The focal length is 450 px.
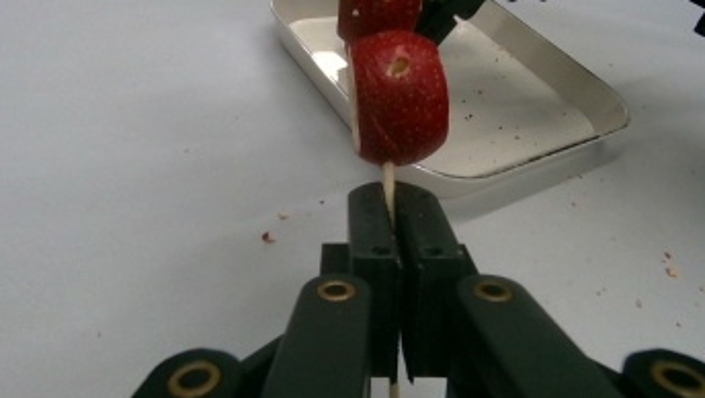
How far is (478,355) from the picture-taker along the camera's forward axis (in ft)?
0.20

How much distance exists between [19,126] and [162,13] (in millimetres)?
99

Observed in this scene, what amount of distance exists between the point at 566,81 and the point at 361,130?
8.01 inches

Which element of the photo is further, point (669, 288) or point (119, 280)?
point (669, 288)

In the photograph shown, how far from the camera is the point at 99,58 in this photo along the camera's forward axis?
187 millimetres

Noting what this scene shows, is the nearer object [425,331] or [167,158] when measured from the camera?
[425,331]

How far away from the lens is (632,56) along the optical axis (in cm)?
32.3

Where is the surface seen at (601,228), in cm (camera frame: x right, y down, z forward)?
(10.4, 1.2, 18.8)

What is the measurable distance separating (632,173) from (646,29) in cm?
21.9

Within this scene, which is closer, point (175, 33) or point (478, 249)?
point (478, 249)

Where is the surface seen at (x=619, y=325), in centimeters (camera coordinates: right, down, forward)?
(9.3, 4.4, 15.6)

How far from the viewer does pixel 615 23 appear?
361 millimetres

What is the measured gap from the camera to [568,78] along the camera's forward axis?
0.819 ft

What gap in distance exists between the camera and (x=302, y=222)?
0.507ft

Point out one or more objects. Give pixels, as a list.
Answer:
- thin wooden skewer (386,175)

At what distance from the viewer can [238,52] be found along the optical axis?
0.700ft

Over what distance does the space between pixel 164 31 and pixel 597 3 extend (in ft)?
1.19

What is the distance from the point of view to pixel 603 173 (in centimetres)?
21.6
